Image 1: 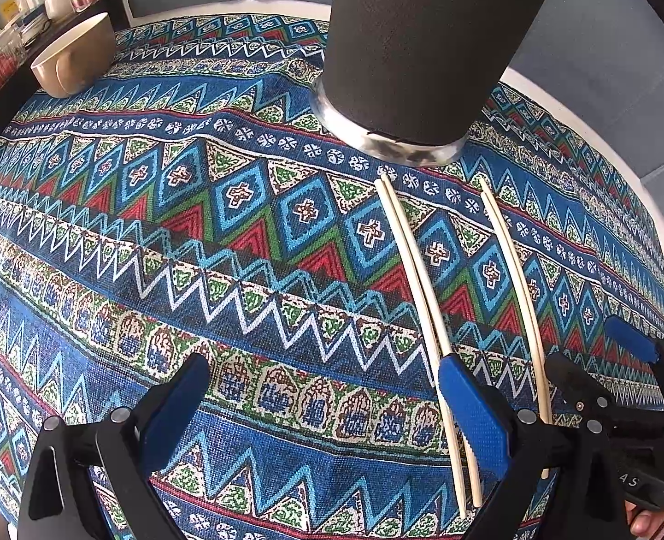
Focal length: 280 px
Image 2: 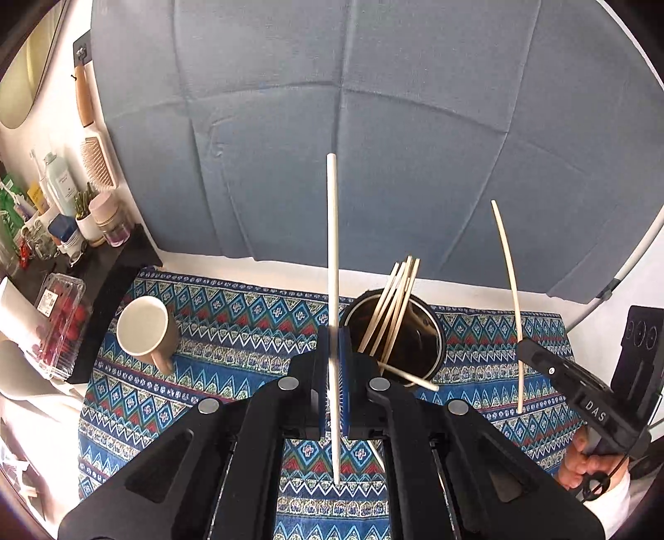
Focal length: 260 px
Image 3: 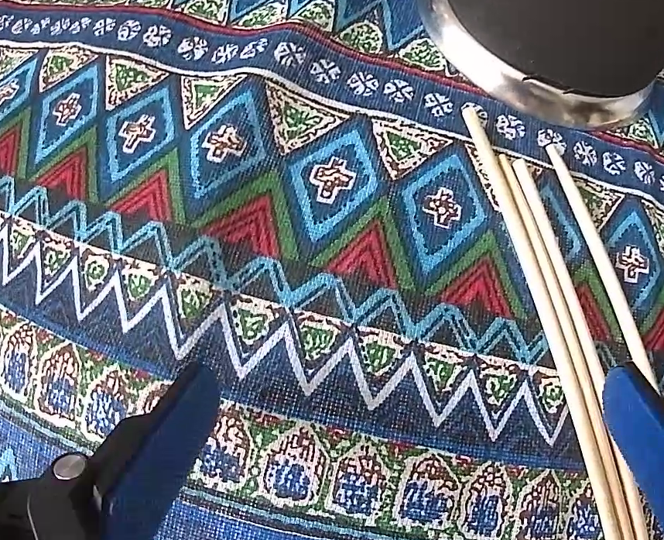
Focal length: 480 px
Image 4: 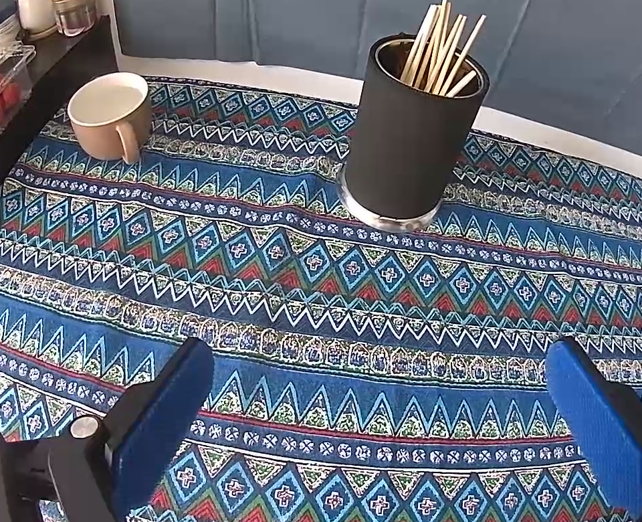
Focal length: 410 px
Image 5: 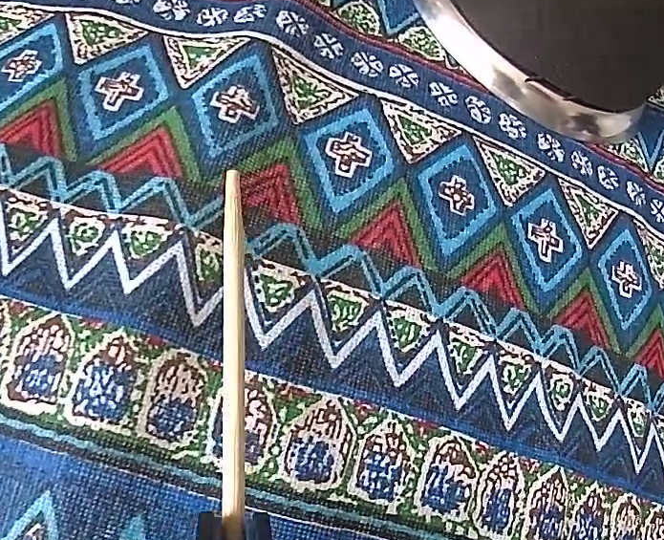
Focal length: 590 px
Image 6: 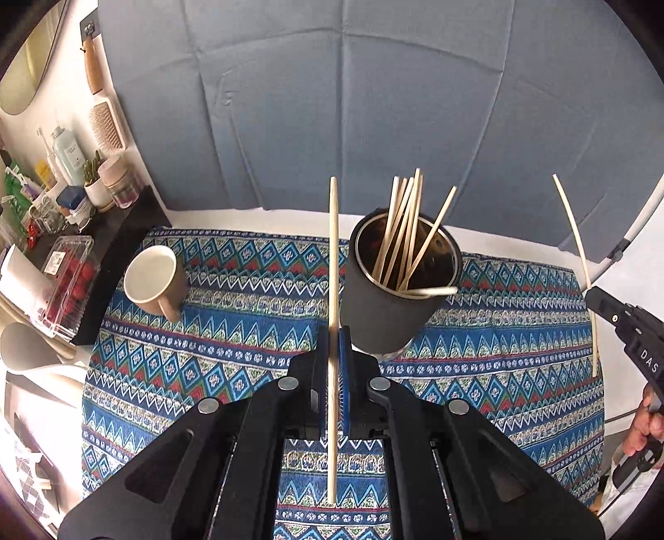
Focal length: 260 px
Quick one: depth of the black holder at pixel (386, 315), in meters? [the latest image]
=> 0.223
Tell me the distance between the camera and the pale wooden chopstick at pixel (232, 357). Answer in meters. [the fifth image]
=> 0.128
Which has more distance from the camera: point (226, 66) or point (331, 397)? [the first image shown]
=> point (226, 66)
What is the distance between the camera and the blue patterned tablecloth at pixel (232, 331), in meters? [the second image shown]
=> 0.379
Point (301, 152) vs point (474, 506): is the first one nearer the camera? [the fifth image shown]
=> nope
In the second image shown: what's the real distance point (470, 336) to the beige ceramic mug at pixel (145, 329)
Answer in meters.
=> 0.559
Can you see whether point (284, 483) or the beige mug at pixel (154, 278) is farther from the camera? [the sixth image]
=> beige mug at pixel (154, 278)
